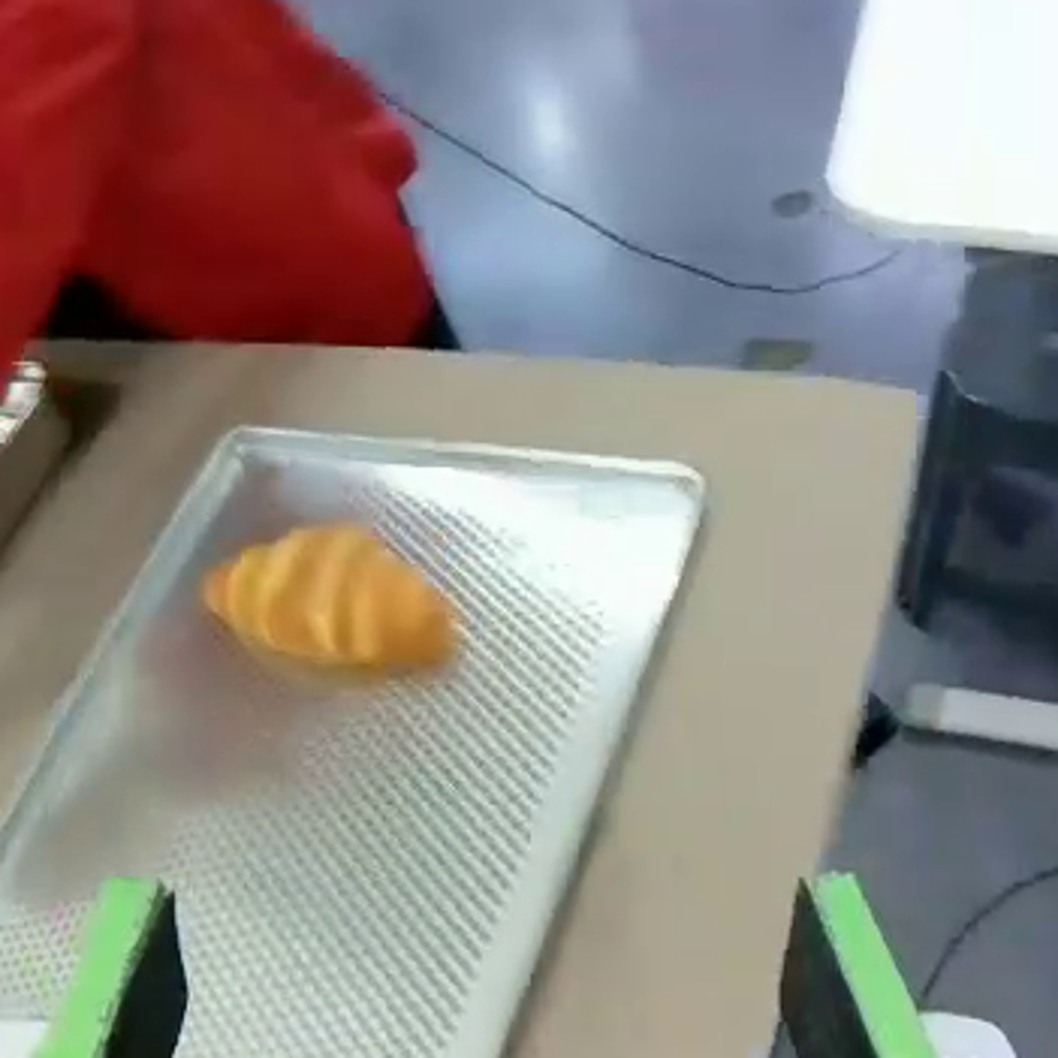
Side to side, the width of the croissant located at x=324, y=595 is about 6.9 cm.
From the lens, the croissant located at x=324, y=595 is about 52.0 cm away.
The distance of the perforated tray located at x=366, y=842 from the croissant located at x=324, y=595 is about 11.9 cm.
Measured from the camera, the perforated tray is 48.7 cm away.
